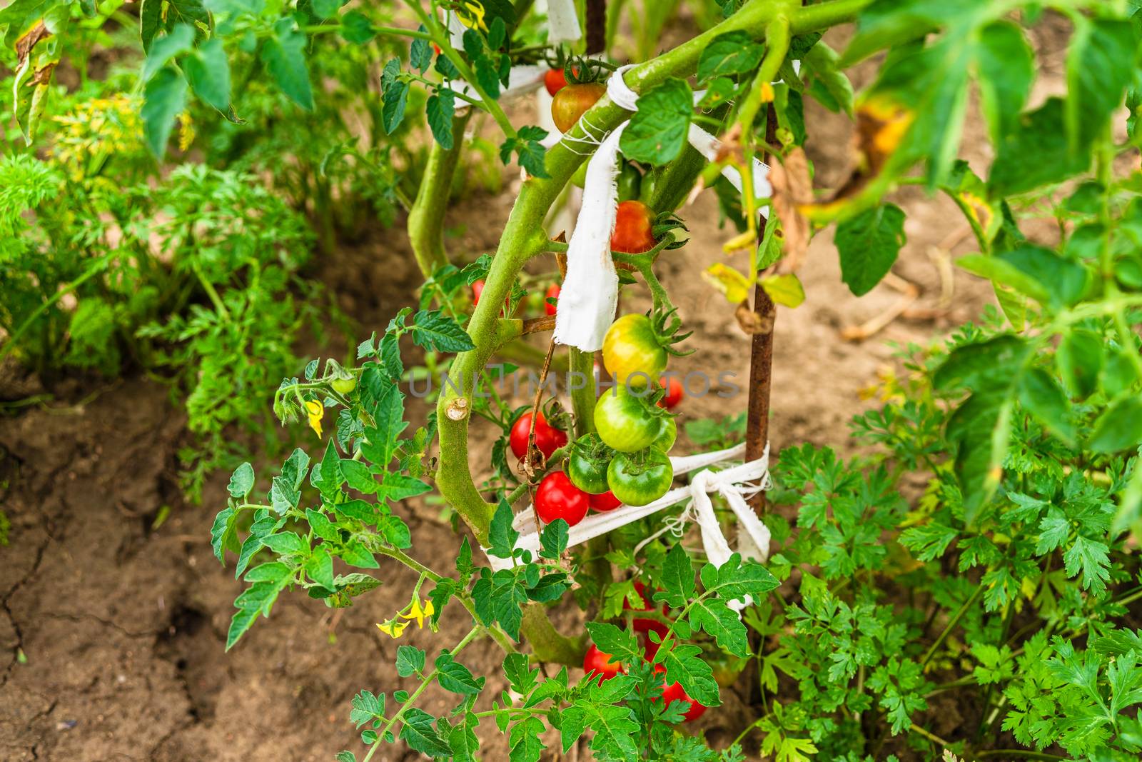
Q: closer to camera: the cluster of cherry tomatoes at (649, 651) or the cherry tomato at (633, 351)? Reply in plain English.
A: Looking at the cluster of cherry tomatoes at (649, 651) and the cherry tomato at (633, 351), the camera sits closer to the cherry tomato.
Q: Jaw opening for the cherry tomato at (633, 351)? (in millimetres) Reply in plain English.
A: The width of the cherry tomato at (633, 351) is 35 millimetres.
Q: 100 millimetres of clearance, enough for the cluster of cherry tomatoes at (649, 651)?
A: Yes.
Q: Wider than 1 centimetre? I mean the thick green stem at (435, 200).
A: Yes.
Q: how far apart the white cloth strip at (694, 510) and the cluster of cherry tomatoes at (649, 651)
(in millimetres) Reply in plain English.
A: Measured point to point, the white cloth strip at (694, 510) and the cluster of cherry tomatoes at (649, 651) are 95 millimetres apart.
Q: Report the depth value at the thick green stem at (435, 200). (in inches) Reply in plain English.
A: The camera sees the thick green stem at (435, 200) at a depth of 31.8 inches.
